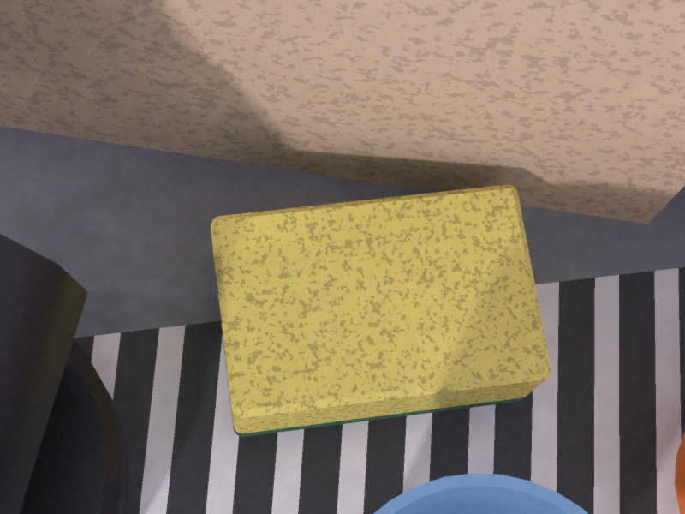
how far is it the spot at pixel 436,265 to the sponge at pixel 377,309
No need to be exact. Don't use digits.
two centimetres
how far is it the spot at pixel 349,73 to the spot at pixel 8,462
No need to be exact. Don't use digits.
fourteen centimetres
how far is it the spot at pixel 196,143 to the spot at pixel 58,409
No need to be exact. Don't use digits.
ten centimetres
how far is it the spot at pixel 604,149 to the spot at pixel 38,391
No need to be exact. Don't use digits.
eighteen centimetres
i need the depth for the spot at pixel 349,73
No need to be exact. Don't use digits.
thirty-five centimetres
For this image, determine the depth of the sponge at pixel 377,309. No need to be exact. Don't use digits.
thirty-eight centimetres
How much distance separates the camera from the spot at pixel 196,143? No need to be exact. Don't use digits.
forty-two centimetres
